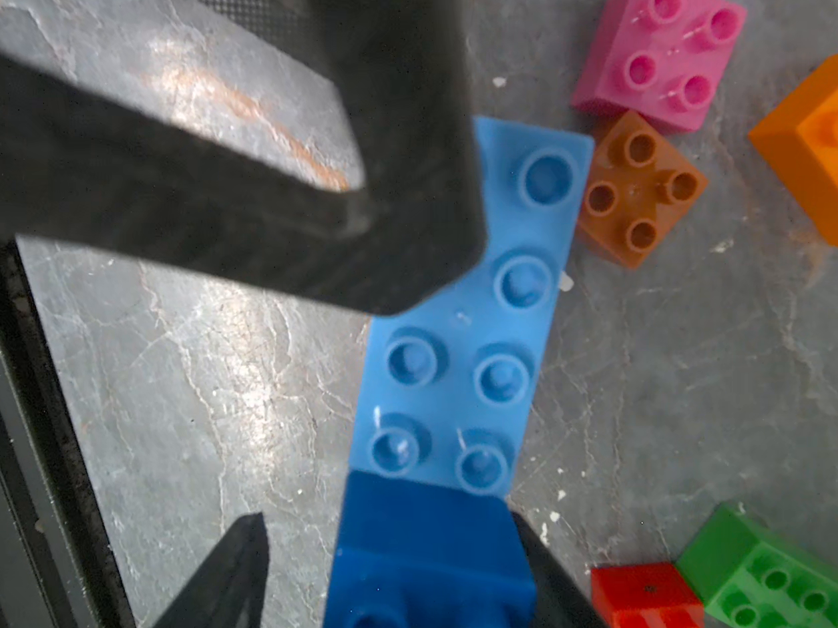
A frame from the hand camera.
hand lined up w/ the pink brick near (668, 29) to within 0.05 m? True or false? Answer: false
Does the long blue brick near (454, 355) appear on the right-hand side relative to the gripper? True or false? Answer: true
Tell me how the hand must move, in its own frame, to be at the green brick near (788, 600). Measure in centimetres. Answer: 14.3 cm right; 7.6 cm down; 3.2 cm forward
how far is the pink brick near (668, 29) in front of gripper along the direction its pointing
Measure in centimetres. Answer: roughly 7.6 cm
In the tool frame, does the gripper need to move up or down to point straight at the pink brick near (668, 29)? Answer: up
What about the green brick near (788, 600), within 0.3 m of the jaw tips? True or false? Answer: true
